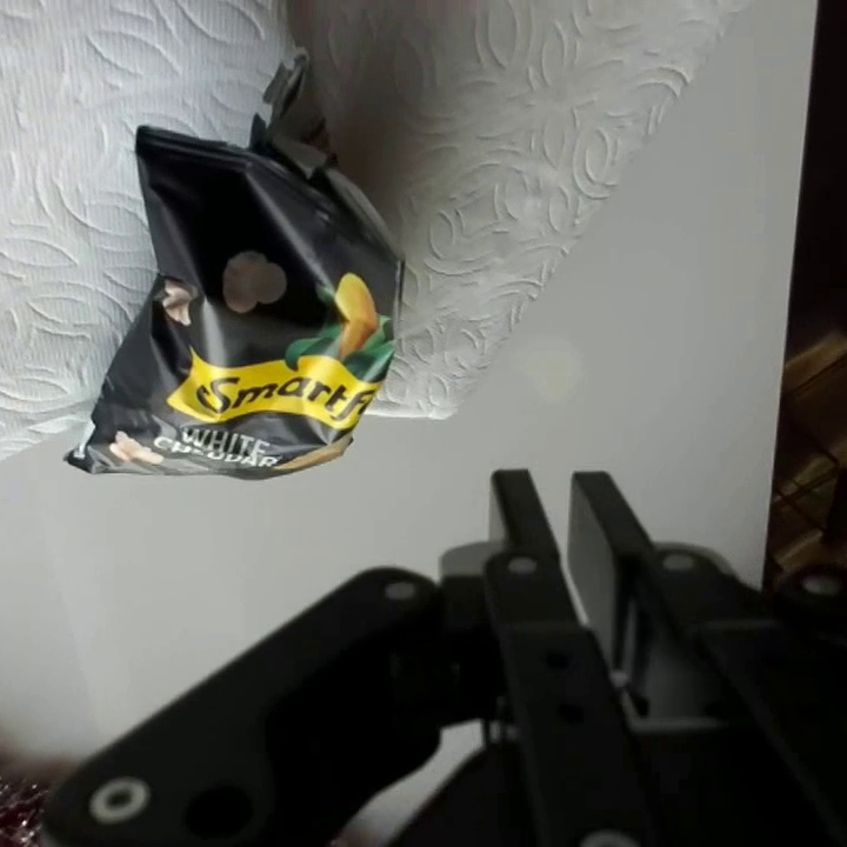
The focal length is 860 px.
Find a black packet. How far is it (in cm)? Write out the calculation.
Pixel: (252, 360)
Edge pixels: (155, 255), (397, 306)
Apparent size = √((397 - 155)² + (306 - 255)²) = 247 px
Real size ≈ 6.5 cm
Depth = focal length × real size / apparent size = 860 × 6.5 / 247 = 22.6 cm
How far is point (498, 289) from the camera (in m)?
0.39
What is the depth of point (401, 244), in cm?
34.6
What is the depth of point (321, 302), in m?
0.23
